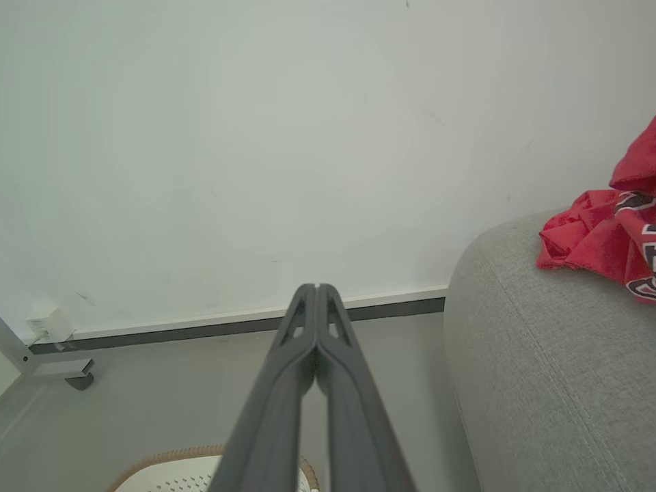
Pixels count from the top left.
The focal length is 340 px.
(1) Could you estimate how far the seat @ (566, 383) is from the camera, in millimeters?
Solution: ~228 millimeters
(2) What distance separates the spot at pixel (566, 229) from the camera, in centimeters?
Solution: ~29.8 centimeters
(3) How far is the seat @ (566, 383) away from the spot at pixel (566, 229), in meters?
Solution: ~0.138 meters
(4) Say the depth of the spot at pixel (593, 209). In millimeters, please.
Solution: ~299 millimeters
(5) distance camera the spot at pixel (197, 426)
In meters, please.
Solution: ~0.624 meters
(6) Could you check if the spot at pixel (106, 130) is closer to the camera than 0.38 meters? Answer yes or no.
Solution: no
